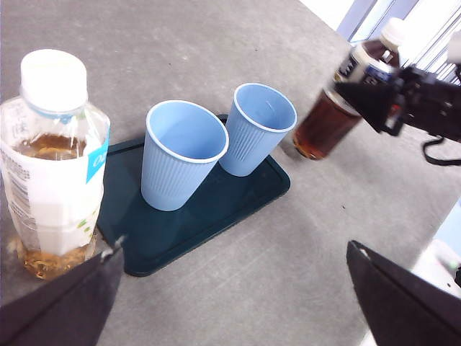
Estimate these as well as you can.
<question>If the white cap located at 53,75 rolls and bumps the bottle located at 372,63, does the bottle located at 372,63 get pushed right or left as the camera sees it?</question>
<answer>right</answer>
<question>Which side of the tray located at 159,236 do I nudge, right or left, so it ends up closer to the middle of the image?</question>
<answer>left</answer>
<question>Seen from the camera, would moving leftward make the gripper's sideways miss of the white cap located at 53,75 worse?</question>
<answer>no</answer>
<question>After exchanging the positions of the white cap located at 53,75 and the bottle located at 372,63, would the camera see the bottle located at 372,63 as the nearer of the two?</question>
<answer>yes</answer>
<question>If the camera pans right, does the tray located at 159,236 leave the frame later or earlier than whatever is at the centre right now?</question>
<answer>earlier</answer>
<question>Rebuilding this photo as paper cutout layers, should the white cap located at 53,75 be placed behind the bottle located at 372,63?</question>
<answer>no</answer>
